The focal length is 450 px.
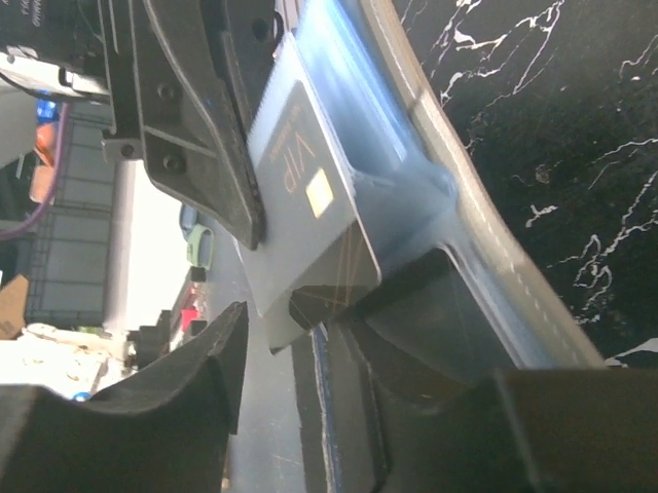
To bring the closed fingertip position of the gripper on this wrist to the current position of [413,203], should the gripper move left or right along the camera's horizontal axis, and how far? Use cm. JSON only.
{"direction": "right", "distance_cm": 3.3}

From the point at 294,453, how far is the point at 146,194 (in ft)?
7.706

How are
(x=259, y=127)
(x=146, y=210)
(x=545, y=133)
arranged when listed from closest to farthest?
(x=259, y=127) < (x=545, y=133) < (x=146, y=210)

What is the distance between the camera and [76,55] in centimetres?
22.2

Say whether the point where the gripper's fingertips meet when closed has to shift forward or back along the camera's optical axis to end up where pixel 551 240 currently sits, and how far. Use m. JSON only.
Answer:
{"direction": "forward", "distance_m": 0.049}

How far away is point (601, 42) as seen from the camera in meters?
0.186

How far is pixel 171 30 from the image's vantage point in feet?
0.486

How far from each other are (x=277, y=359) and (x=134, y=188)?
2300 millimetres

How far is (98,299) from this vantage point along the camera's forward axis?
211.2 centimetres

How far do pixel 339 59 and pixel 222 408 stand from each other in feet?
0.277

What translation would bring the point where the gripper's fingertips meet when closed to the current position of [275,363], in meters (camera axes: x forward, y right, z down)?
(0.326, -0.044, 0.105)

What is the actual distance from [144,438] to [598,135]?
0.197 meters

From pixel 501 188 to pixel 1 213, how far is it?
9.386ft

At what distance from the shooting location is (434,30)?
0.926 ft

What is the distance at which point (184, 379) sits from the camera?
7.8 cm

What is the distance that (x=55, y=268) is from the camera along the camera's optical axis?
208.5cm

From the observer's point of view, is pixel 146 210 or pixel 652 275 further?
pixel 146 210

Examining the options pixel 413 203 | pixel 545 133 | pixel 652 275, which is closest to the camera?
pixel 413 203

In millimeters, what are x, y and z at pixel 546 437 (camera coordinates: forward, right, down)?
(32, 15, 13)

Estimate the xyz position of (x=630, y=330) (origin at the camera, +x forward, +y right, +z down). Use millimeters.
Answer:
(167, 107, 30)

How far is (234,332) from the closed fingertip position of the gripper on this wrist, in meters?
0.039

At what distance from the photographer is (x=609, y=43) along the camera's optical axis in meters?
0.183

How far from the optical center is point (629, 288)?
168 mm

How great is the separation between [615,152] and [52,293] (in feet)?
7.750

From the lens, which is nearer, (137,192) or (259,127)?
(259,127)

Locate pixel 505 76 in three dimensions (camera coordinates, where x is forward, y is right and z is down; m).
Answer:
(0.228, 0.087, -0.084)
